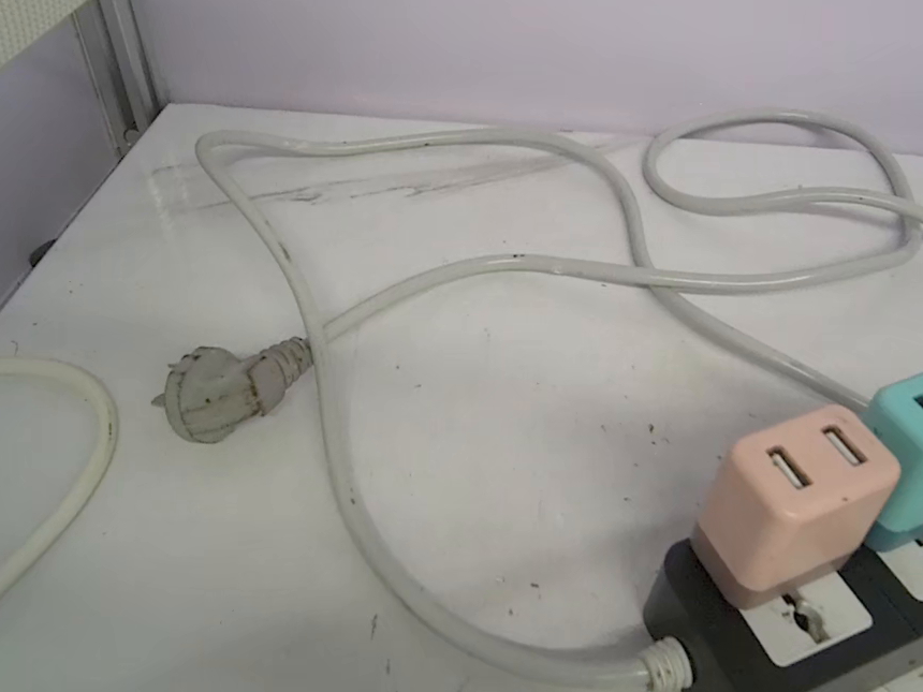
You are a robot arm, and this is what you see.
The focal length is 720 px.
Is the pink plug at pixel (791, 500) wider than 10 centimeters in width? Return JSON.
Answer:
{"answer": false}
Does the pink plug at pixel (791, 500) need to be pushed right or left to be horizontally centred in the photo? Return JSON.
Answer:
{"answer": "left"}
